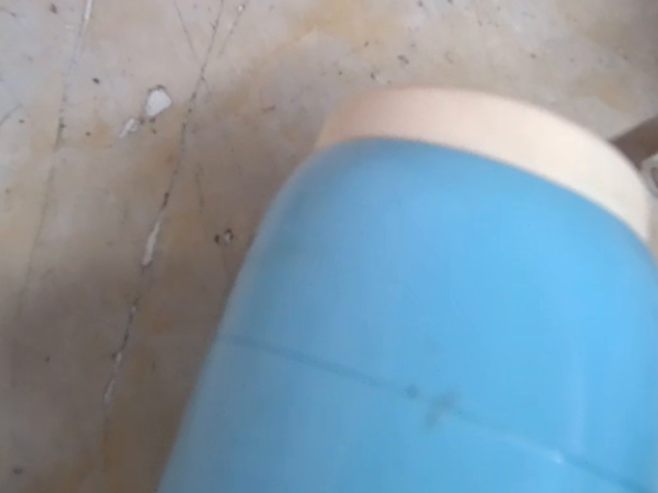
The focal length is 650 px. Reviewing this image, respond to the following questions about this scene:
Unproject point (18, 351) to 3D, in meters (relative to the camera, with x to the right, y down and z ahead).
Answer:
(-0.066, 0.020, 0.139)

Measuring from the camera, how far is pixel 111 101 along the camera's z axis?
152 mm

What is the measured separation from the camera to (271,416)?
0.076m

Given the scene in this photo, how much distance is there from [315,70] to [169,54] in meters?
0.037

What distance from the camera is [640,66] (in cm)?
17.8

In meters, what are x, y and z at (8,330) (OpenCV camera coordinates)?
(-0.068, 0.016, 0.139)

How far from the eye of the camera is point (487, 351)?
0.074m

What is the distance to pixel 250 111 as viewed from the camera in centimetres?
15.7

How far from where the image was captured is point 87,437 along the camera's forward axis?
13.8 centimetres

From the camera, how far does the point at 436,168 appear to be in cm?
8.1

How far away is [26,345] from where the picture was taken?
139 millimetres

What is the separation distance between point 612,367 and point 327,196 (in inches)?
1.50

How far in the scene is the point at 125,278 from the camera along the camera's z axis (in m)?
0.145

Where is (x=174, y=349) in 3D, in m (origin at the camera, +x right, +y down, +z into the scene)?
(-0.034, 0.020, 0.144)

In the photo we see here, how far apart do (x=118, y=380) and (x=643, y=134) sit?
143 mm

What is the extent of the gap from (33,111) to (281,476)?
113 millimetres

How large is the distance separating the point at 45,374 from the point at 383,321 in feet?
0.305

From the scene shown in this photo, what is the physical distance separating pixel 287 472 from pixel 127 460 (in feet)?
0.252
